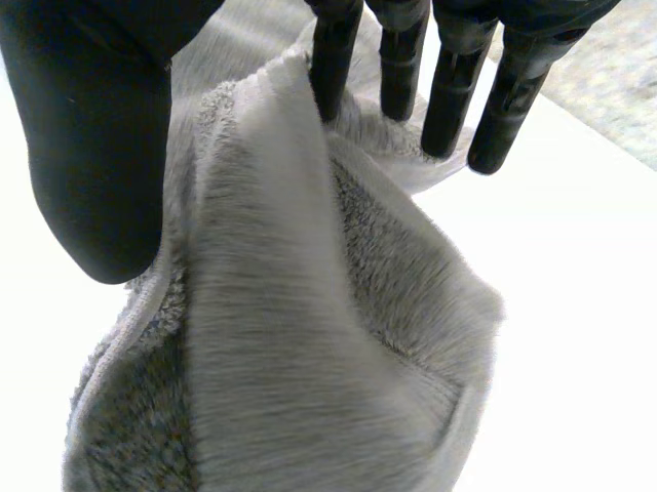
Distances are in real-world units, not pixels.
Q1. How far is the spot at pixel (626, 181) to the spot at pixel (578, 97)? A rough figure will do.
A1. Approx. 147 mm

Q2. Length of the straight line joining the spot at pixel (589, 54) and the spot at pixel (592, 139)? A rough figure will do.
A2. Approx. 114 mm

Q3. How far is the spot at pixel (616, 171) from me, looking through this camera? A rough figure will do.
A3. Approx. 473 mm

